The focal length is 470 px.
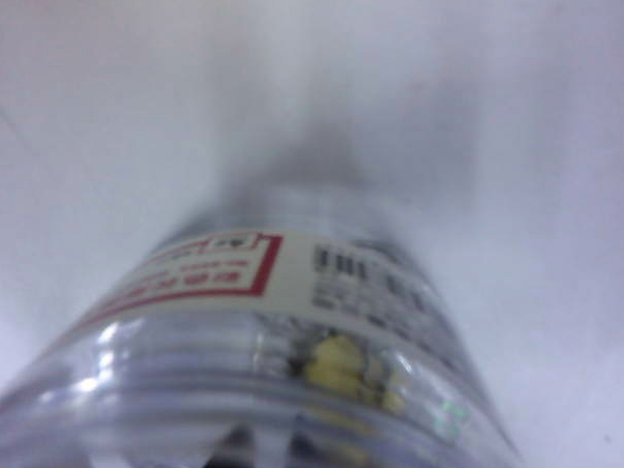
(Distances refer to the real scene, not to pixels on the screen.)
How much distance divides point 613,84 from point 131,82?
9.9 centimetres

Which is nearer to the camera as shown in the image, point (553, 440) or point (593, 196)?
point (593, 196)

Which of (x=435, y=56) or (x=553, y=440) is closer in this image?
(x=435, y=56)

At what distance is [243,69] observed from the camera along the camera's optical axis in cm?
9.9

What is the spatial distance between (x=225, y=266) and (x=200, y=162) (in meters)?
0.037

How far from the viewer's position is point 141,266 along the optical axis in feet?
0.370

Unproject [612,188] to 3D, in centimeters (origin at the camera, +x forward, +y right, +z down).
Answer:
(10.1, 6.5, -1.0)

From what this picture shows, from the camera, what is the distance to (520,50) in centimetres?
9.4

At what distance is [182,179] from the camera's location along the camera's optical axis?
107 mm

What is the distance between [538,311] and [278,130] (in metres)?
0.074

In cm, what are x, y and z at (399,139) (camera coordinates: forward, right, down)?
(10.1, 1.9, -2.0)

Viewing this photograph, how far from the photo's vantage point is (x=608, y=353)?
11.3 centimetres

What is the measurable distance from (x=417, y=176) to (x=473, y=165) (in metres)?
0.012

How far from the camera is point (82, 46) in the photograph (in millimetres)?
99

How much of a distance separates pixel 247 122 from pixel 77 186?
4.2 centimetres

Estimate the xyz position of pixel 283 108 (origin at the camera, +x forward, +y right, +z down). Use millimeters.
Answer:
(100, -6, -27)

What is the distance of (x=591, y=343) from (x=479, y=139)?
5.8 cm

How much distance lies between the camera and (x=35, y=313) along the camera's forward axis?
0.395ft

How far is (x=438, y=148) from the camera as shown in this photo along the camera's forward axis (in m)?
0.101

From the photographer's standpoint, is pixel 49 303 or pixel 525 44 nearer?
pixel 525 44

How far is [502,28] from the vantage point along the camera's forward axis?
0.093 m
